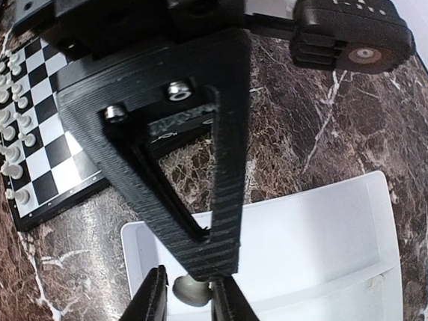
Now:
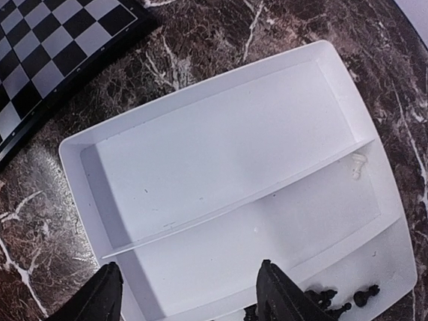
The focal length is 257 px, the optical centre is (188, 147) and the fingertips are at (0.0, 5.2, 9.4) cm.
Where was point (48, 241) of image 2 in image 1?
[88, 294]
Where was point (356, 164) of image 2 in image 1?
[374, 282]
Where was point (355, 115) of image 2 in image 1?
[385, 239]
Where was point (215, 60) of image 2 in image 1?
[278, 168]
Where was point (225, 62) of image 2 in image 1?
[286, 172]
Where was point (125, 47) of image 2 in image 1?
[195, 134]
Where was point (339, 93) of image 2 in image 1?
[377, 218]
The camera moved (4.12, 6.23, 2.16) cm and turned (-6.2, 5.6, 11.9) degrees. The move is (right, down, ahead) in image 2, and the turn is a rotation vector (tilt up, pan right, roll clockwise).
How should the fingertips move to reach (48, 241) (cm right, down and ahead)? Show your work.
In image 1: (88, 294)
Lens distortion: too large to triangulate
Estimated depth ≈ 22.1 cm
Right of the camera ≈ -14.2 cm
Down from the camera ≈ 9.4 cm
Offset = (right, down, depth) − fingertips = (-14.2, 9.4, 22.1) − (0.0, 5.2, 9.4) = (-14.2, 4.2, 12.7) cm
If I closed now, would that point be between the fingertips? no
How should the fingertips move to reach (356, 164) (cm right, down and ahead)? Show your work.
In image 1: (374, 282)
Lens distortion: too large to triangulate
Estimated depth ≈ 21.5 cm
Right of the camera ≈ 16.5 cm
Down from the camera ≈ 1.6 cm
Offset = (right, down, depth) − fingertips = (16.5, 1.6, 21.5) − (0.0, 5.2, 9.4) = (16.5, -3.6, 12.1) cm
If I closed now, would that point be between the fingertips? no
